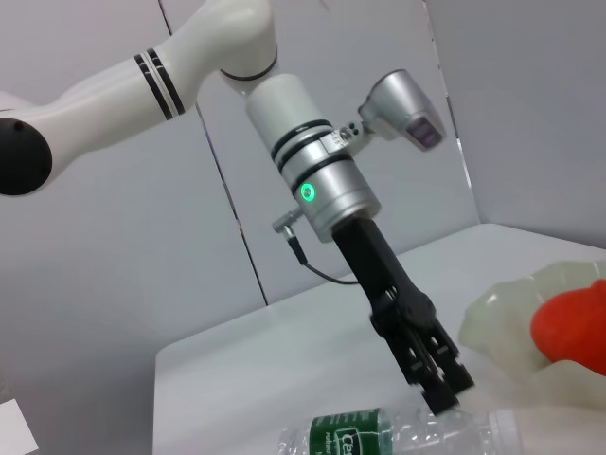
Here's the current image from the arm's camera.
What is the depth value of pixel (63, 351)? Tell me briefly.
Approximately 88.4 cm.
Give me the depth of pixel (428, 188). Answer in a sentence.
I'd say 98.9 cm.
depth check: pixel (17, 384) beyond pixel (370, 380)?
Yep
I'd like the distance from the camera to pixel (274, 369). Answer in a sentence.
It's 70.1 cm away.
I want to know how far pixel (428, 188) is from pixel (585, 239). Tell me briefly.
Around 27.6 cm, point to point.
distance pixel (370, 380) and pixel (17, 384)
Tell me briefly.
57.9 cm
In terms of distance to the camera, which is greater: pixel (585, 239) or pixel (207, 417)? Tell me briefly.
Pixel (585, 239).
